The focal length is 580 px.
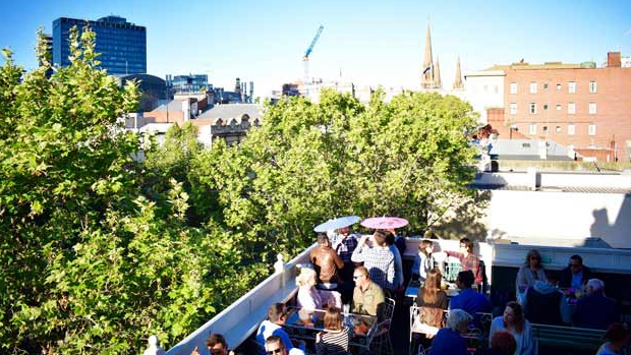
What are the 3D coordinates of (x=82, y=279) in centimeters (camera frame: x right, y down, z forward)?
(-333, 146, 823)

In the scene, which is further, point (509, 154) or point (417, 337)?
point (509, 154)

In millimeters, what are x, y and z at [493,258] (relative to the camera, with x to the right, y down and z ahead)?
(4124, 1891, 13400)

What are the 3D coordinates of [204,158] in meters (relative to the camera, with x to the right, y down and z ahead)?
(-3.80, -0.66, 19.65)

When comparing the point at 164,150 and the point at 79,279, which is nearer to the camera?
the point at 79,279

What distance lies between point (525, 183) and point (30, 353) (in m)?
25.7

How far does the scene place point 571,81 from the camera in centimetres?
7734

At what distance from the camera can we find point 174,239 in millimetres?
9820

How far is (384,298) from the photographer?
9681 millimetres

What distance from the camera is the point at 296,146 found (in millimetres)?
20922

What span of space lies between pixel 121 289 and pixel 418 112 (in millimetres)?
21458

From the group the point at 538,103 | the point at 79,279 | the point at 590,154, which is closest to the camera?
the point at 79,279

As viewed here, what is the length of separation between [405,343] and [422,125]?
13520mm

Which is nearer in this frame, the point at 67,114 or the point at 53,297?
the point at 53,297

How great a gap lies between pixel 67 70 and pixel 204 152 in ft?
26.9

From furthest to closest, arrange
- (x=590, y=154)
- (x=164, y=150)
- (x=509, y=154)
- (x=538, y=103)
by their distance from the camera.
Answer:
(x=538, y=103) > (x=590, y=154) > (x=509, y=154) > (x=164, y=150)

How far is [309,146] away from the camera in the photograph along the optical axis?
67.2 ft

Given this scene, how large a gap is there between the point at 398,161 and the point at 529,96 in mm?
62869

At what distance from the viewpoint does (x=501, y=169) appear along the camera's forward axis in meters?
38.2

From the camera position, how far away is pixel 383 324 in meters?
9.72

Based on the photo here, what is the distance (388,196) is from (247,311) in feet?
41.8

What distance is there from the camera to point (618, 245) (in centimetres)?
2566

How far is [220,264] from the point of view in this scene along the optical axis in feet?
36.6
